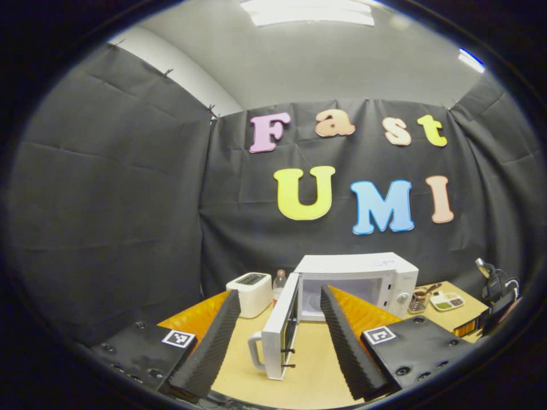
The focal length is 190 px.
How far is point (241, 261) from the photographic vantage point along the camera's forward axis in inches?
39.64

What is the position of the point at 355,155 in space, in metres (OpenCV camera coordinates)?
(0.482, -0.335, 0.958)

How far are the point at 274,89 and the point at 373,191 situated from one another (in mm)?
2398

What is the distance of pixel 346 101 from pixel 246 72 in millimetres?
1773

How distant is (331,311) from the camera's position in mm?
102

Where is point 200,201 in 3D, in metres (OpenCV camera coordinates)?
(-0.476, -0.029, 1.127)

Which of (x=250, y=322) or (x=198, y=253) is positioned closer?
(x=250, y=322)

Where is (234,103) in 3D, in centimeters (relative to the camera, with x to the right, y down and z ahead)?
(-64.0, -186.9, 248.0)

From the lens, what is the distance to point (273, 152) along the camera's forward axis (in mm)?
1110

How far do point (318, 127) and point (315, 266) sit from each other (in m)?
0.958

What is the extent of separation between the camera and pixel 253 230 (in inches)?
39.85

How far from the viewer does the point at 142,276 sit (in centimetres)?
63.6

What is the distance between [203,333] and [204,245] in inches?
43.08

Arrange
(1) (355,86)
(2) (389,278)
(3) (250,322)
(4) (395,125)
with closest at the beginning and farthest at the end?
(2) (389,278), (3) (250,322), (4) (395,125), (1) (355,86)

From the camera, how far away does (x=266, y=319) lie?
61.6 cm

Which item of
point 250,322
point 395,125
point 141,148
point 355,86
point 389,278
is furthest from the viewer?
point 355,86

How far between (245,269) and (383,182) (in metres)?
0.975

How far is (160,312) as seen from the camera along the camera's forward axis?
2.129 feet

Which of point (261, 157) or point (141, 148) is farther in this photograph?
point (261, 157)

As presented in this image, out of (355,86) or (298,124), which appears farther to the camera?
(355,86)

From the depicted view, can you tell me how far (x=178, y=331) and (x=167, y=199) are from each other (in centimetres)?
97.5

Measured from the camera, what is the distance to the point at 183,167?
101.5cm

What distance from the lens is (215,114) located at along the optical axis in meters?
1.426
